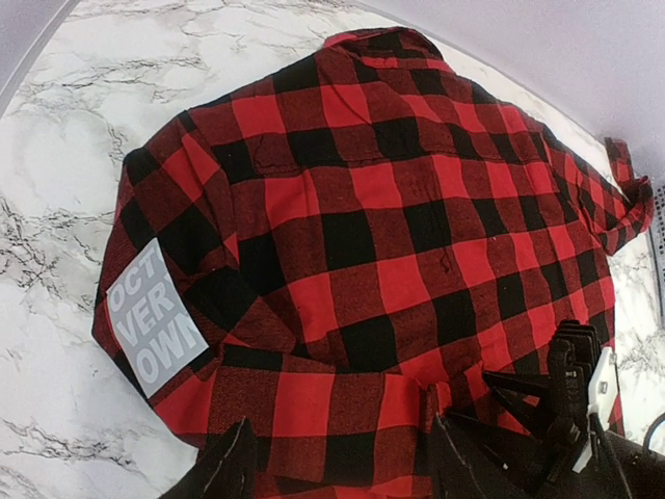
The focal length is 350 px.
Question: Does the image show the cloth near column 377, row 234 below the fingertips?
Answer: no

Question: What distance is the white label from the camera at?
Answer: 154mm

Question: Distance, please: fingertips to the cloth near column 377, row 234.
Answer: 188mm

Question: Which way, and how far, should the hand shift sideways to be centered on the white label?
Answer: left: 90mm

